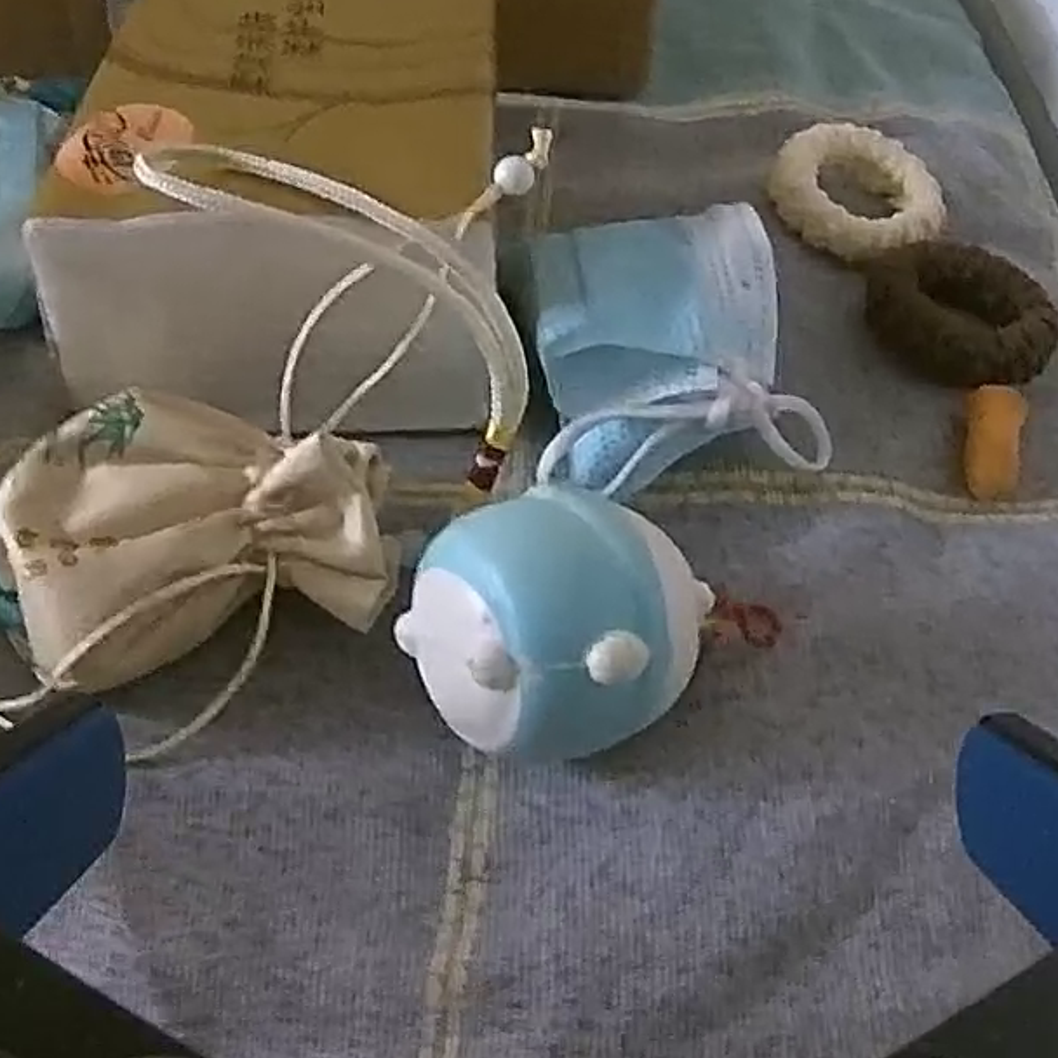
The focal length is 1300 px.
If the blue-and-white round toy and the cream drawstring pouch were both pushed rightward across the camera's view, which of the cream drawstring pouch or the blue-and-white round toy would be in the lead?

the blue-and-white round toy

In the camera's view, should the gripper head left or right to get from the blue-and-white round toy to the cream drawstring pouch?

left

